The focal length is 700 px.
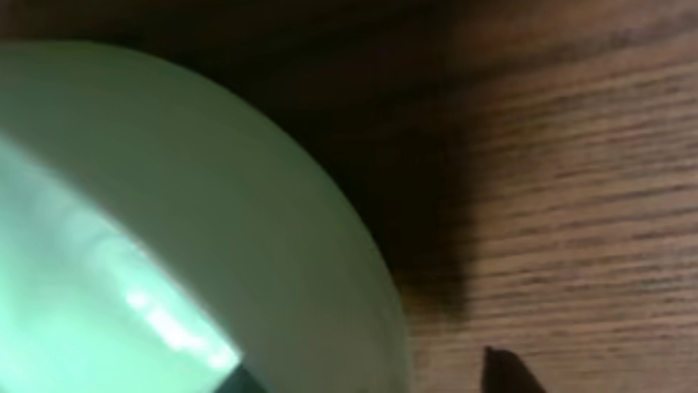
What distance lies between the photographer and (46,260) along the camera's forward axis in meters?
0.129

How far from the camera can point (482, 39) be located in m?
0.089

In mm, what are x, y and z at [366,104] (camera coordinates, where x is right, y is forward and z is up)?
(2, 99, 13)

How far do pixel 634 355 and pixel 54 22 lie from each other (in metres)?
0.104

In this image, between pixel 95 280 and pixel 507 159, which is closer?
pixel 507 159

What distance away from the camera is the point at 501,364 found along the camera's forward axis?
0.089 m

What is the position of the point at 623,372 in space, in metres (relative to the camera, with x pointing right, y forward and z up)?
(0.041, 0.106, -0.026)

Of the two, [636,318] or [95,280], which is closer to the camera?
[636,318]

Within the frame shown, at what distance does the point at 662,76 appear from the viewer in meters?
0.084

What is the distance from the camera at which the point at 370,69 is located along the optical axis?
9.7 centimetres

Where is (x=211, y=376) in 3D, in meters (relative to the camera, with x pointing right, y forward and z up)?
(-0.025, 0.128, -0.032)

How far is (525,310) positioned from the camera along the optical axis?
0.106 meters

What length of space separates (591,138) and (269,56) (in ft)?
0.153

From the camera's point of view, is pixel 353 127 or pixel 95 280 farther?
pixel 95 280

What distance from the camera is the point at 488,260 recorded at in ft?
0.343

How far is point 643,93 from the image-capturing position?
86 millimetres

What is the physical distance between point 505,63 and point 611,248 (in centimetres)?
3.0

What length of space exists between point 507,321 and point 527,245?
0.014 metres

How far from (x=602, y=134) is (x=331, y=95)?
0.038 meters

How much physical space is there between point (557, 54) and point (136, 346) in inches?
3.61

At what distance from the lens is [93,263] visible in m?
0.127
